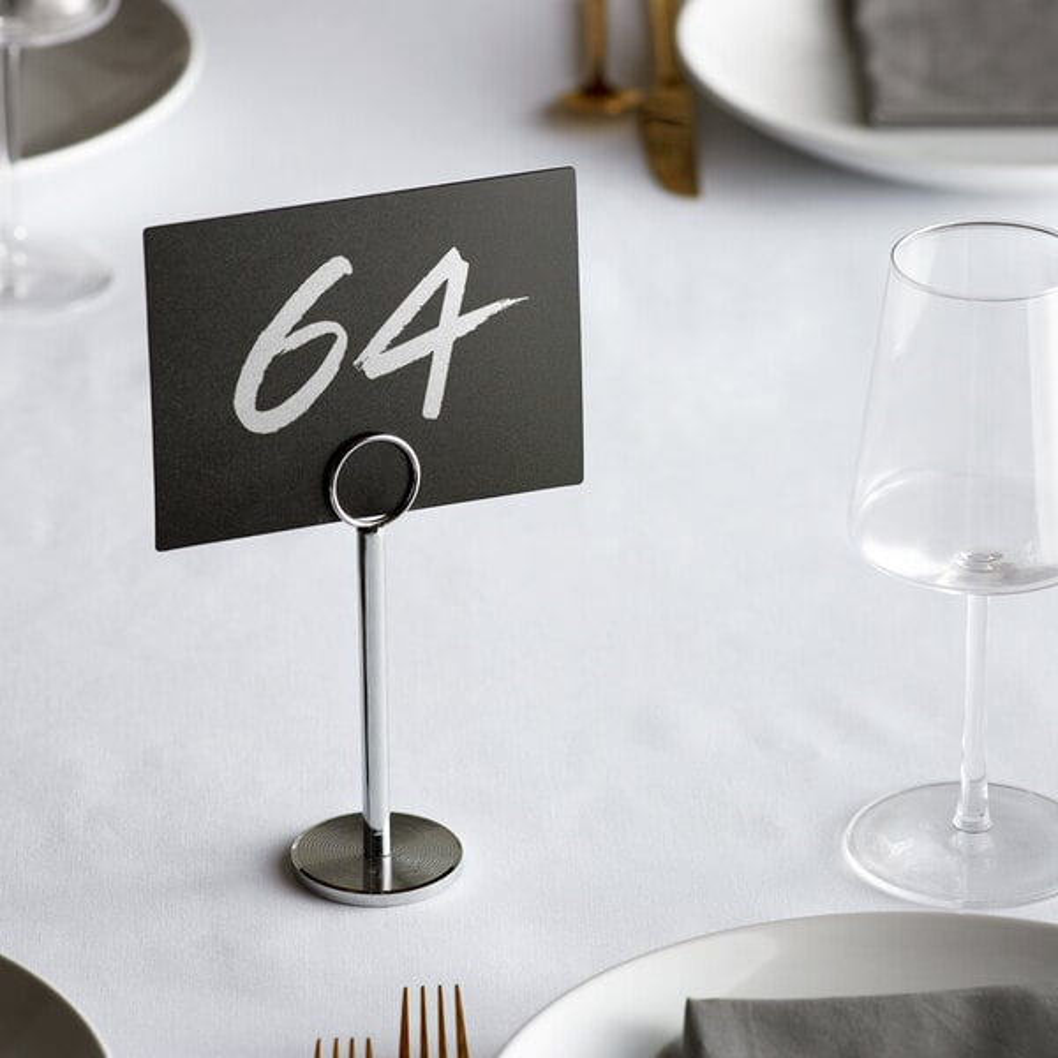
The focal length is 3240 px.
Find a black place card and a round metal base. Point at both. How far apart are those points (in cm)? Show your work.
Black place card: pixel (364, 350), depth ≈ 99.6 cm
Round metal base: pixel (376, 875), depth ≈ 105.0 cm
Offset in the image plane ≈ 16.7 cm
Depth offset = 105.0 − 99.6 = 5.4 cm
Distance = √(offset in the image plane² + depth offset²) = √(16.7² + 5.4²) = 17.6 cm
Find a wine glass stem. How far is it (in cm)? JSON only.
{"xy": [974, 725], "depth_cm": 104.3}
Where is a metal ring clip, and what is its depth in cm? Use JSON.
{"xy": [402, 501], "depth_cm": 101.8}
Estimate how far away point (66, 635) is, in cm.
118.2
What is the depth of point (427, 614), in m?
1.193
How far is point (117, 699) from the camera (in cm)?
114.6
